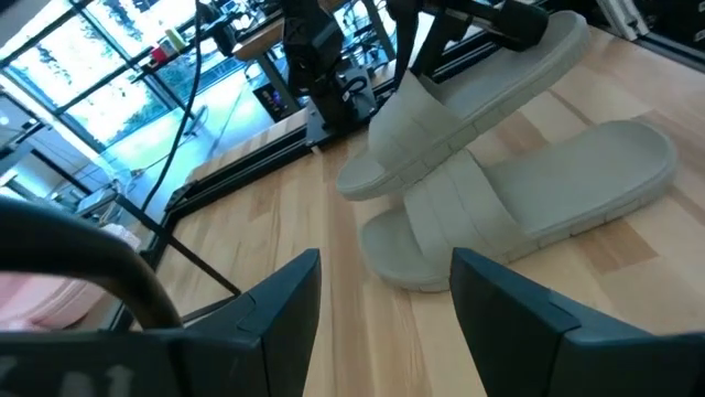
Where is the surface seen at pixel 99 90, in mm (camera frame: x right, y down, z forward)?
(-2998, -1302, 4142)

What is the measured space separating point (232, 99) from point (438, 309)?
177.35 inches

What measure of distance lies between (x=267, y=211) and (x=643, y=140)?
450mm

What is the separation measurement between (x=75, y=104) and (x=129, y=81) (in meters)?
0.698

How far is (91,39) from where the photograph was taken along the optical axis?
3860 mm

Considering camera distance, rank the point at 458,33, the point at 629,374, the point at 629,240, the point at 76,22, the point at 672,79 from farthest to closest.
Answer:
the point at 76,22, the point at 672,79, the point at 458,33, the point at 629,240, the point at 629,374

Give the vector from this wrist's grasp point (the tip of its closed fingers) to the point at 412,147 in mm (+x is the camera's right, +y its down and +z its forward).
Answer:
(40, -67, 204)

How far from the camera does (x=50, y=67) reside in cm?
391.8

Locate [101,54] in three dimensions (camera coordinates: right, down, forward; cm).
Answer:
(-283.6, -165.0, 395.0)

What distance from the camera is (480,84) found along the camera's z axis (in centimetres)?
32.0

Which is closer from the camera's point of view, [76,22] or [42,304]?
[42,304]

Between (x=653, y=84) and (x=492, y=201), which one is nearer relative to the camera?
(x=492, y=201)

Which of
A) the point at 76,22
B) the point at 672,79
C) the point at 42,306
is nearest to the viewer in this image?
the point at 42,306

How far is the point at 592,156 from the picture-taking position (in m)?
0.303

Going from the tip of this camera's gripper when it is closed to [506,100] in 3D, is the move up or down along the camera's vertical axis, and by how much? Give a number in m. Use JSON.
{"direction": "up", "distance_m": 0.102}

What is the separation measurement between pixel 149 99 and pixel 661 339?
16.906 feet

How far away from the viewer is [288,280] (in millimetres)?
81

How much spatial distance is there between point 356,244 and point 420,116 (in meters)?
0.161

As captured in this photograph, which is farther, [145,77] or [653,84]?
[145,77]

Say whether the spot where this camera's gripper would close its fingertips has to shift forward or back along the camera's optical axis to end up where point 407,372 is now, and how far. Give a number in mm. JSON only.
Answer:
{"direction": "forward", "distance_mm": 162}

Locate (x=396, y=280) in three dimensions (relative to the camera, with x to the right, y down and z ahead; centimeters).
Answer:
(3.7, 7.0, 31.7)

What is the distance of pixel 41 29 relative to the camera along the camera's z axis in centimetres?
374.8

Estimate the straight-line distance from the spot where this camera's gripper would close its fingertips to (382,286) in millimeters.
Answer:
238

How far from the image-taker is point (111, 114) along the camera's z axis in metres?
4.307

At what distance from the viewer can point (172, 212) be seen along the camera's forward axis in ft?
2.173

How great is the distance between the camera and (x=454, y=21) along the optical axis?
0.992 ft

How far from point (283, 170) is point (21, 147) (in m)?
4.108
